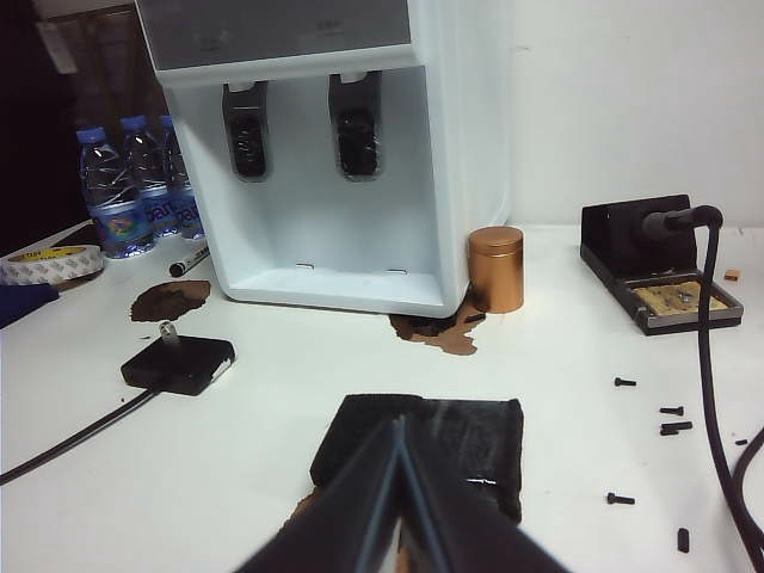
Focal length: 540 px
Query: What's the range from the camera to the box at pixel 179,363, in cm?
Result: about 42.4 cm
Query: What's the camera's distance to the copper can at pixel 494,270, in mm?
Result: about 457 mm
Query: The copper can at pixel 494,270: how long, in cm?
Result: about 7.6 cm
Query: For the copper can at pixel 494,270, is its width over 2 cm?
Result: yep
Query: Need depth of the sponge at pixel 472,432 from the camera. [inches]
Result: about 11.3 in
